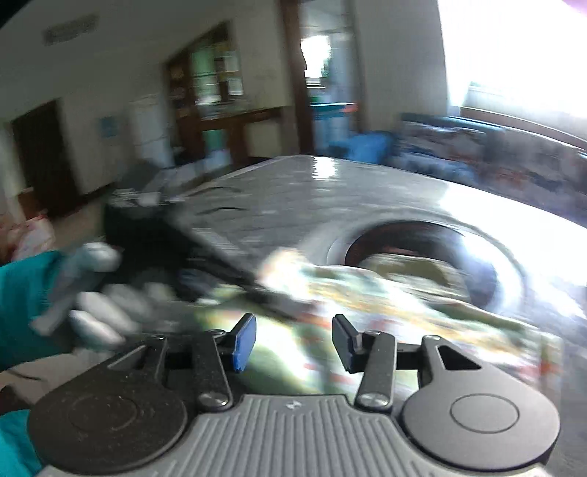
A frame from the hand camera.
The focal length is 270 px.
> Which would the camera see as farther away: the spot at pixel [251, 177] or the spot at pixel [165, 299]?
spot at pixel [251, 177]
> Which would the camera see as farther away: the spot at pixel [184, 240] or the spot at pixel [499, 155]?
spot at pixel [499, 155]
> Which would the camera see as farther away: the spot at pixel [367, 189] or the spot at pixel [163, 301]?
spot at pixel [367, 189]
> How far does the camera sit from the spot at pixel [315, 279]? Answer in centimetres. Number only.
31.8
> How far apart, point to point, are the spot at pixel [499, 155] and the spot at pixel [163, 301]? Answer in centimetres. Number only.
203.0
